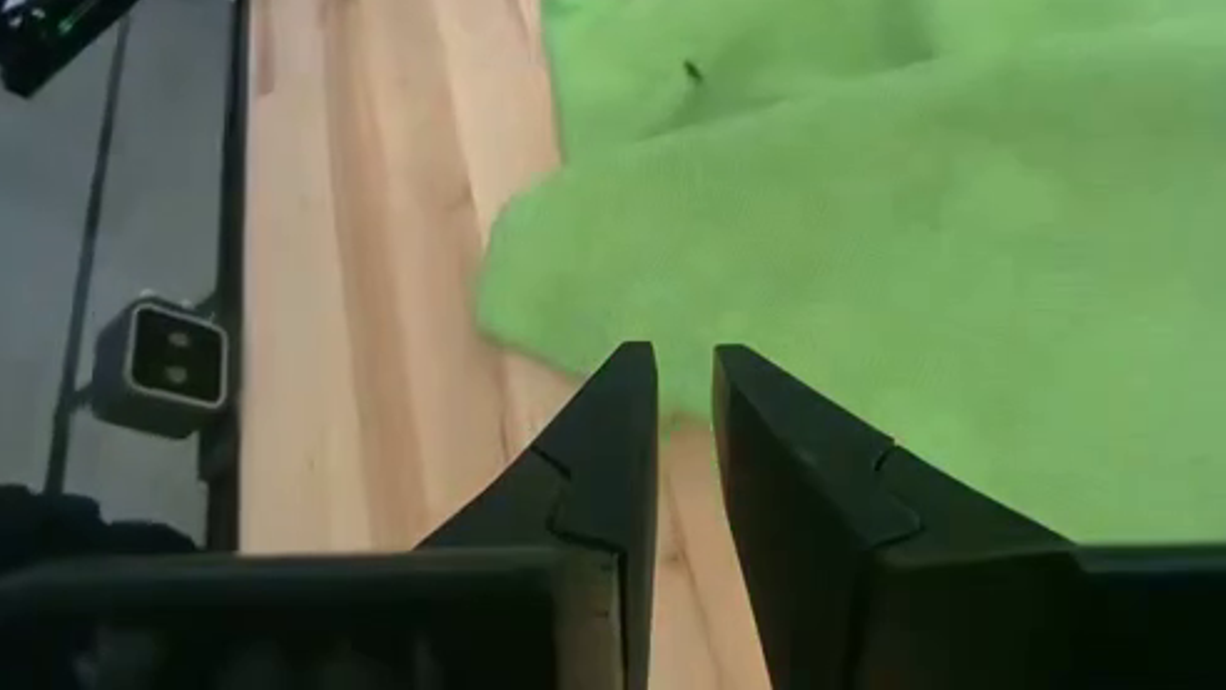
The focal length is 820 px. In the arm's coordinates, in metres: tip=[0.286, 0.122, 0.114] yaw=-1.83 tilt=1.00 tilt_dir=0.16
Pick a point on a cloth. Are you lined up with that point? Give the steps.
Cloth: at (993, 105)
Spot straight below the gripper: (935, 525)
Gap right in the picture ≈ 0.038 m
Gap up in the picture ≈ 0.113 m
Picture right, in the arm's axes = (cos(yaw), sin(yaw)) = (cos(-1.83), sin(-1.83)) = (-0.256, -0.967)
Picture up, in the arm's axes = (-sin(yaw), cos(yaw)) = (0.967, -0.256)
Move = gap right · picture right + gap up · picture up = 0.038 · (-0.256, -0.967) + 0.113 · (0.967, -0.256) = (0.100, -0.066) m
Target = tip + move = (0.286, 0.122) + (0.100, -0.066) = (0.386, 0.056) m
Length of the move = √(0.100² + (-0.066)²) = 0.120 m
Lined up (within 0.02 m)? 0.120 ≥ 0.02, so no
